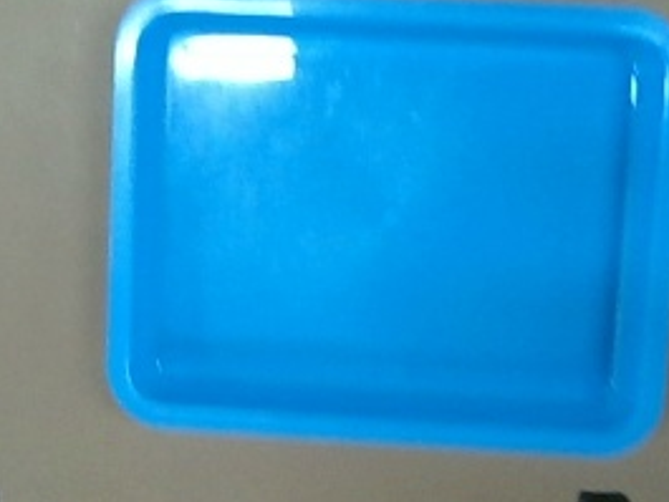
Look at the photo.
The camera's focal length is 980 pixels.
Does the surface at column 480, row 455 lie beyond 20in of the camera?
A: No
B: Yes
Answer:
B
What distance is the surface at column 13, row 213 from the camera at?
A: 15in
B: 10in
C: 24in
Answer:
C
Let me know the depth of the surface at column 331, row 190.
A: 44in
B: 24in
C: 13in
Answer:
B
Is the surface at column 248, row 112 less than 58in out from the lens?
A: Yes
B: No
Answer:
A
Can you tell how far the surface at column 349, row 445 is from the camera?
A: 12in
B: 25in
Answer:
B
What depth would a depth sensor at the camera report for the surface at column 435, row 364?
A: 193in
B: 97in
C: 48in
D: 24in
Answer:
D
